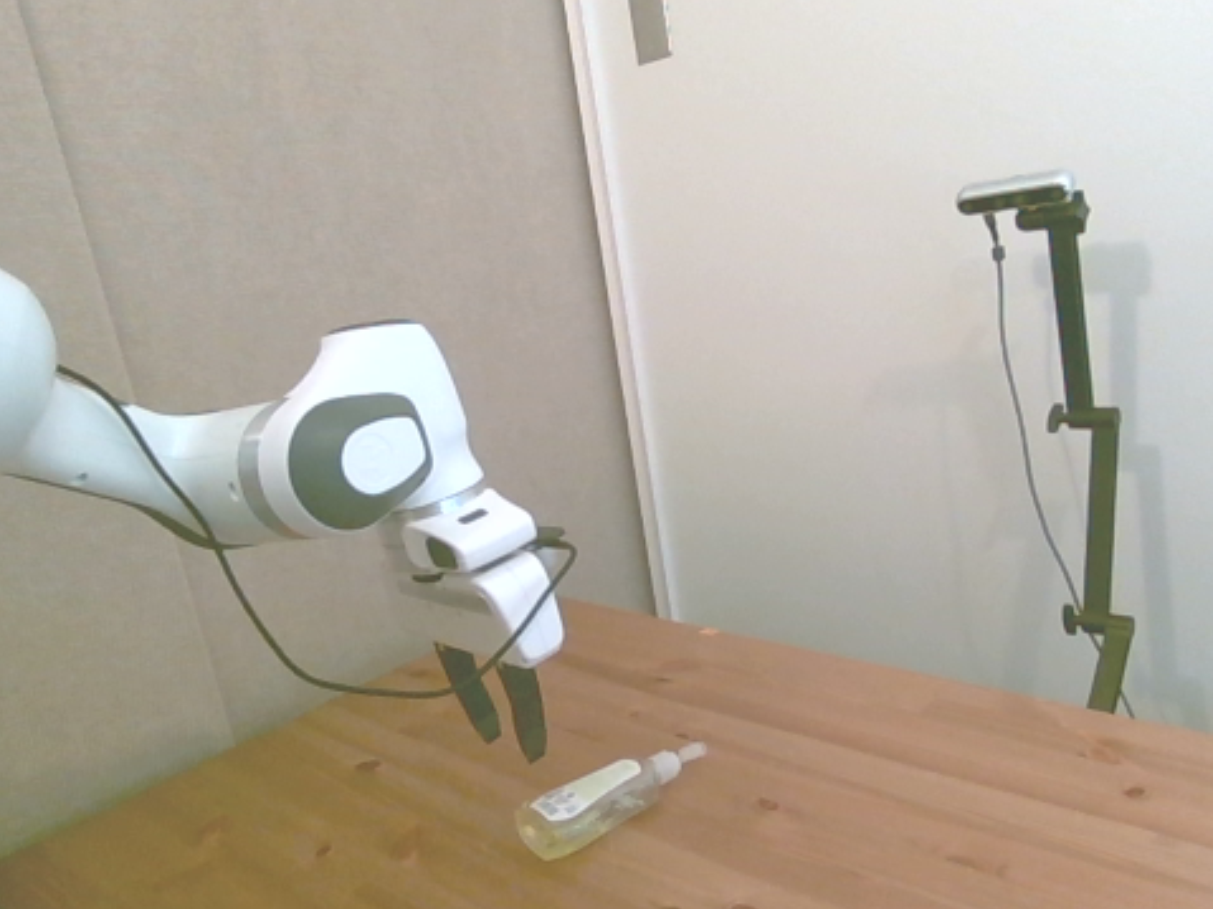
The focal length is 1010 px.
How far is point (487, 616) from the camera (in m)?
0.723
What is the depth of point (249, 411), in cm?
66.3
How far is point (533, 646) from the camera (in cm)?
70.4
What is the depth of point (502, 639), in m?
0.718
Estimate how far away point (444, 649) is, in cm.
81.7
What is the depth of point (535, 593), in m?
0.708
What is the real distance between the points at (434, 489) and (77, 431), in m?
0.218
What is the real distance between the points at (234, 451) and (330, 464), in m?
0.072
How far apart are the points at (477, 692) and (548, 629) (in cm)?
14.9
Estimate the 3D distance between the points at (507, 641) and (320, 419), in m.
0.202
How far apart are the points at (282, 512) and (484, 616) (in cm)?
16.2
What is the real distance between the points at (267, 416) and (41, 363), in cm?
16.1
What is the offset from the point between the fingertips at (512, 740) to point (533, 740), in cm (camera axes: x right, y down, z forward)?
2.2, -0.8, -3.3
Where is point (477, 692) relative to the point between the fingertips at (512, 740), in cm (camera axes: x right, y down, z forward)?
-3.1, -3.7, 1.0
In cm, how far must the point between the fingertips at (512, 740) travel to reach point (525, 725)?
5.1
